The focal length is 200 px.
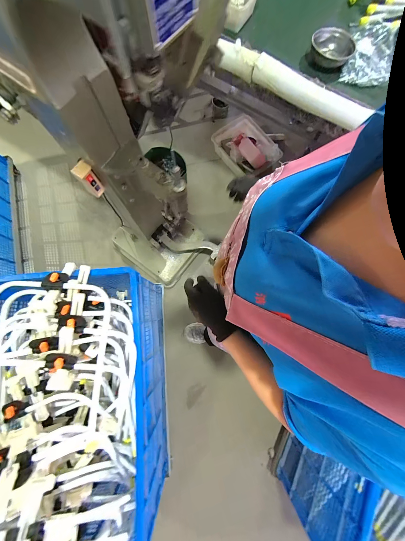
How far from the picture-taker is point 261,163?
5.163ft

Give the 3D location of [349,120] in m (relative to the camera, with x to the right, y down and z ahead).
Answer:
(0.525, -0.537, 0.719)

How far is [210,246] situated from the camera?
1.32 meters

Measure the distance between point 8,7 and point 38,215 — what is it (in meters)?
1.68

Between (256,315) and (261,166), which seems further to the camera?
(261,166)

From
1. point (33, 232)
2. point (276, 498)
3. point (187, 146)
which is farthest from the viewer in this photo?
point (187, 146)

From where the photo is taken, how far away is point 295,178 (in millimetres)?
255

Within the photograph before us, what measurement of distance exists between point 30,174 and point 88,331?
167.1 centimetres

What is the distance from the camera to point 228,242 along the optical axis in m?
0.39

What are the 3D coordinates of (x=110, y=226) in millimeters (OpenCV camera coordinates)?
(-736, -356, 1616)

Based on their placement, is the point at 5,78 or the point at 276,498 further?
the point at 276,498

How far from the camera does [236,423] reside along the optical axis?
125.4 cm

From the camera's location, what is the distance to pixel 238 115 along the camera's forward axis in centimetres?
181.9

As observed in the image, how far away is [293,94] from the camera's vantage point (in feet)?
2.38

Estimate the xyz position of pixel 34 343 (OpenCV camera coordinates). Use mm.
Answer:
(-490, 212, 587)

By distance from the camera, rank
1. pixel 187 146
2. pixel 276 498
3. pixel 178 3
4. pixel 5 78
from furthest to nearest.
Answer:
pixel 187 146
pixel 276 498
pixel 5 78
pixel 178 3

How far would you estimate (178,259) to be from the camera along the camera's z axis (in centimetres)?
137.5

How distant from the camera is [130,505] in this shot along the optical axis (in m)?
0.64

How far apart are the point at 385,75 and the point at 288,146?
3.619 feet

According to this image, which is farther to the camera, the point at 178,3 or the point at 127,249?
the point at 127,249

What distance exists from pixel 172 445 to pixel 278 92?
182.9 cm

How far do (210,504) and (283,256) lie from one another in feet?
6.29

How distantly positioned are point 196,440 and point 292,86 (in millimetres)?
1798
